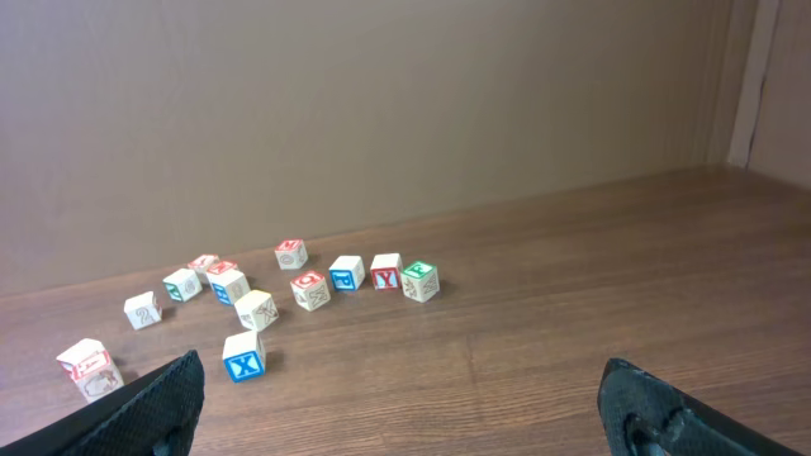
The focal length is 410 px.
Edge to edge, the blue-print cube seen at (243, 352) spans 34mm.
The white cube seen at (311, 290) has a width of 40mm.
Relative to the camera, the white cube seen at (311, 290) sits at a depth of 453mm.
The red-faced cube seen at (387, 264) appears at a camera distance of 465mm.
